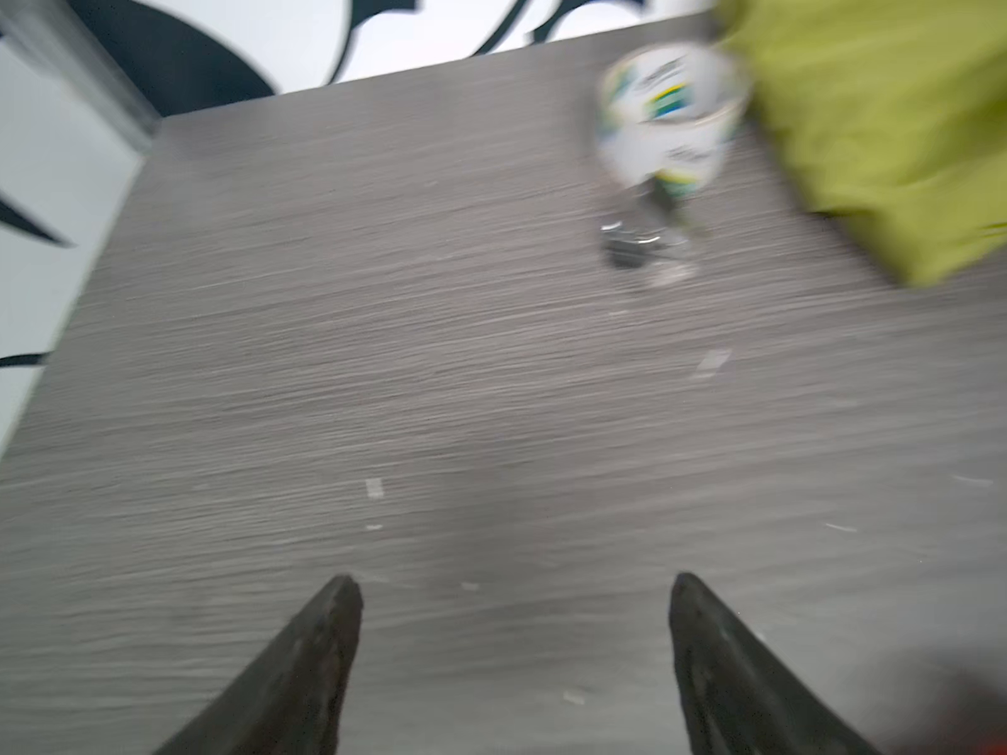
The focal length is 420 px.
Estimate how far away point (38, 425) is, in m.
0.274
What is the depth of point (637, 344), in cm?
23.5
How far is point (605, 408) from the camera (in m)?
0.220
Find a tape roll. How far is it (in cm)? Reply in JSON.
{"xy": [676, 90], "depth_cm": 30.0}
